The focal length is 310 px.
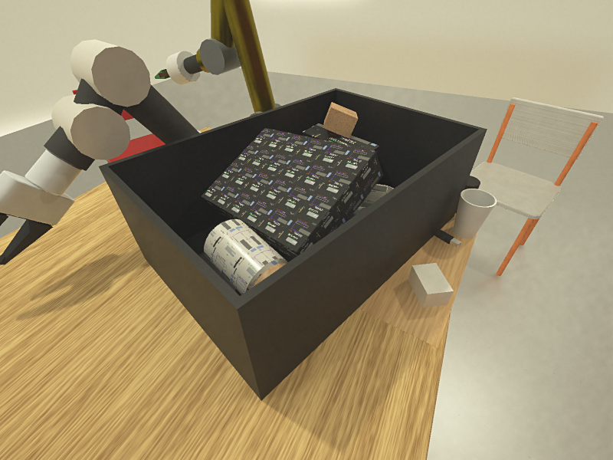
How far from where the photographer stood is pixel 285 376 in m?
0.461

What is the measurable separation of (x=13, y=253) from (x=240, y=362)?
465 mm

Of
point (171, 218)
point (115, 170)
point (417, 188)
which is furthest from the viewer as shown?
point (171, 218)

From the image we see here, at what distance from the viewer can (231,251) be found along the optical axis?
1.461 ft

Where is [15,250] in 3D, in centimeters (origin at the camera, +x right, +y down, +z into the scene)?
(-51.0, 3.6, 53.9)

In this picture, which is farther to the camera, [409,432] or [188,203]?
[188,203]

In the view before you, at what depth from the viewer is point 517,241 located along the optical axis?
1.666 m

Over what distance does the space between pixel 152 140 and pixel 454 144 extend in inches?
87.12

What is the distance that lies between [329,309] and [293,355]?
0.084m

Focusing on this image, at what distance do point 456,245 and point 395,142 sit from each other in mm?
288

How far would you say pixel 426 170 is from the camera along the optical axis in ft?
1.614

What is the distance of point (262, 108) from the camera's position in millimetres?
798

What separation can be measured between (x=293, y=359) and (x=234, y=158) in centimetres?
44.6

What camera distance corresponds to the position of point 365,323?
1.744 feet

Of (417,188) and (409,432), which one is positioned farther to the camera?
(417,188)

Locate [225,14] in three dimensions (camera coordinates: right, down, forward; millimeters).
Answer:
(-185, -492, 704)

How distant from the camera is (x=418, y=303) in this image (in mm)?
561

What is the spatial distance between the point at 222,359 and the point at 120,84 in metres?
0.474

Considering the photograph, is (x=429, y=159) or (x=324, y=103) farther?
(x=324, y=103)

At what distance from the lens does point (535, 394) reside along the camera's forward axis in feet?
4.371

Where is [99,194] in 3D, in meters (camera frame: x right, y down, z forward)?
(-0.571, -0.098, 0.848)

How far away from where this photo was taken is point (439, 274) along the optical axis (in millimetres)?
562

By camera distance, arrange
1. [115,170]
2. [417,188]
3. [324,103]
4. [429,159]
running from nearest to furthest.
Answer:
[417,188] → [115,170] → [429,159] → [324,103]
